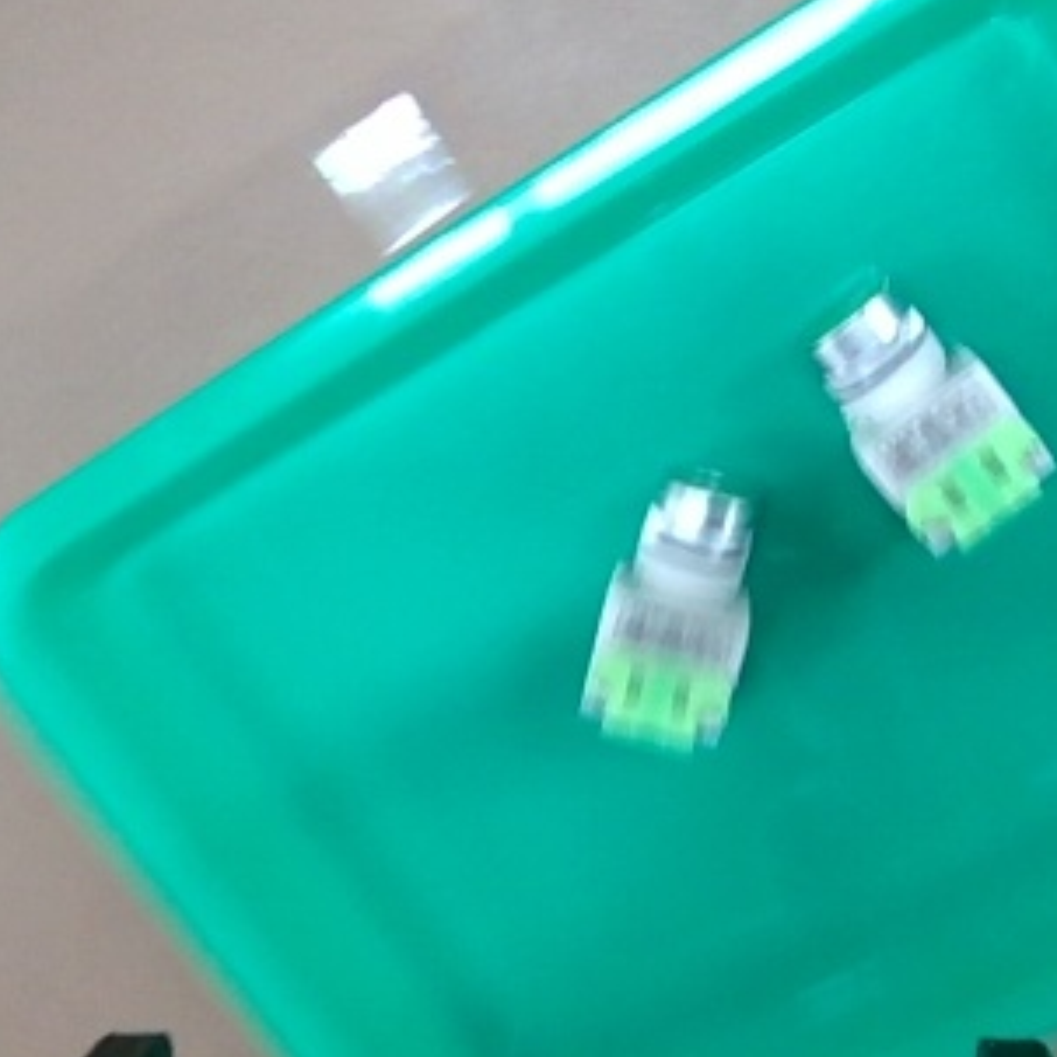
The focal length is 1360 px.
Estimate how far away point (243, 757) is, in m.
0.38
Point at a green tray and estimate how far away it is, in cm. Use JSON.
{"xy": [589, 978], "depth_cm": 39.8}
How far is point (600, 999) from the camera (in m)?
0.40
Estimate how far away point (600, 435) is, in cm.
35.5
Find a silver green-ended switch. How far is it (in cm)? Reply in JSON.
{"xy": [673, 621], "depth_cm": 33.9}
